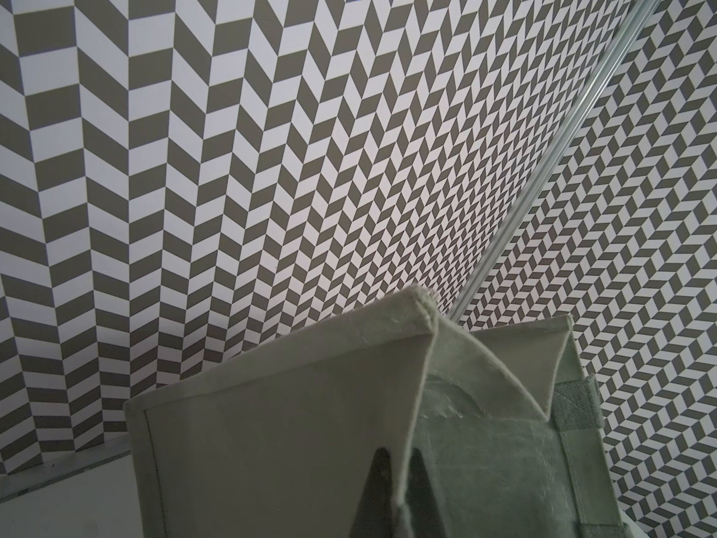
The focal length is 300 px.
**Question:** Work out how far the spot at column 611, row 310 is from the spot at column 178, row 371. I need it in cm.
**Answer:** 81.1

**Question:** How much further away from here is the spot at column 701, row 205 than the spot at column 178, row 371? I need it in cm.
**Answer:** 12.8

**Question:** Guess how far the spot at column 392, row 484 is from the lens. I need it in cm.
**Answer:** 7.2

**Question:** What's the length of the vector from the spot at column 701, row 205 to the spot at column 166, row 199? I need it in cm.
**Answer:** 83.3

